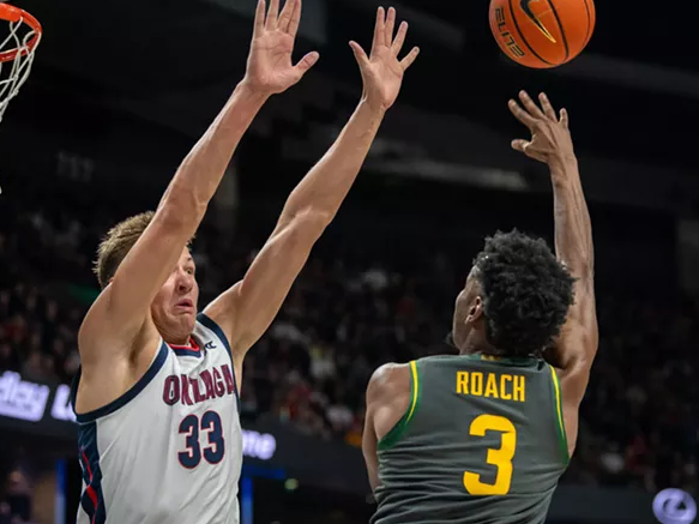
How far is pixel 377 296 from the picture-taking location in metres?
16.8

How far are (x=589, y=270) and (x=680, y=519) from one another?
441 inches

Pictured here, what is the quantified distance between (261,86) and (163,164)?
47.1 ft

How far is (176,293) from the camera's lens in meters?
3.21

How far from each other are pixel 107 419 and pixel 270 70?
975mm

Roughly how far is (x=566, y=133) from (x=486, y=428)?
1273mm

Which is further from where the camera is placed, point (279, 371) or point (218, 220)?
point (218, 220)

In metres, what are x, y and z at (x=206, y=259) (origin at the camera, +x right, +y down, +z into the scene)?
(-1.72, -0.03, 14.72)

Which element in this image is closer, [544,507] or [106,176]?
[544,507]

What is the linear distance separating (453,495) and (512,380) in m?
0.30

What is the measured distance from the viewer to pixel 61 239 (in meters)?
13.5

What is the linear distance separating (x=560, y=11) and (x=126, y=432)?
232 centimetres

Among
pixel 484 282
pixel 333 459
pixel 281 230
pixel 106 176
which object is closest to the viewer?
pixel 484 282

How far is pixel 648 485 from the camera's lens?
561 inches

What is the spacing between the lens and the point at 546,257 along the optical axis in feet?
9.30

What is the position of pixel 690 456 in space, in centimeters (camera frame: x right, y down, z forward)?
(417, 238, 1499)

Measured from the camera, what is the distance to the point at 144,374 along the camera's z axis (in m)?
3.01

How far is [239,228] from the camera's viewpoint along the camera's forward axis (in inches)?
699

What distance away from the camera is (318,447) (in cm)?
1239

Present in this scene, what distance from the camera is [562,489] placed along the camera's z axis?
13.8m

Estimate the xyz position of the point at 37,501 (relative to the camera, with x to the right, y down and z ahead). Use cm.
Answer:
(-317, 244, 1236)

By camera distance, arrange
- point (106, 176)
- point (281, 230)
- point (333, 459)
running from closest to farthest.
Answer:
1. point (281, 230)
2. point (333, 459)
3. point (106, 176)

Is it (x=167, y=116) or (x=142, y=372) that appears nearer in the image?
(x=142, y=372)
